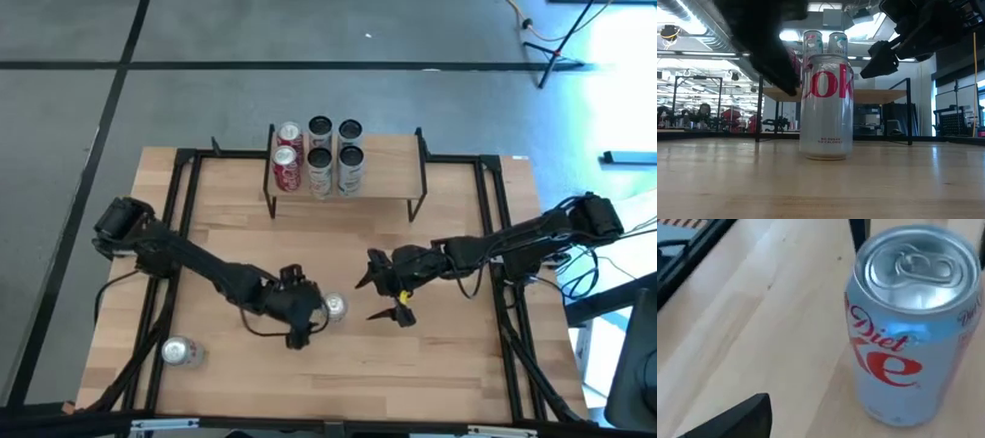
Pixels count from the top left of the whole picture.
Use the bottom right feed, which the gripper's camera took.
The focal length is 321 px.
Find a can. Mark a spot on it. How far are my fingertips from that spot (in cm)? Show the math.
Where the fingertips would meet: at (878, 408), depth ≈ 10.9 cm
Can: at (913, 325), depth ≈ 13.0 cm
Forward = object depth - fingertip depth = 13.0 - 10.9 = 2.1 cm
Right of the fingertips ≈ 1.6 cm
Down from the fingertips ≈ -3.0 cm
Total distance = √(forward² + right² + down²) = √(2.1² + 1.6² + (-3.0)²) = 4.0 cm
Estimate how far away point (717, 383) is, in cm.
25.3
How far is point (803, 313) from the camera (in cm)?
28.5
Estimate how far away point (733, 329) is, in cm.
28.1
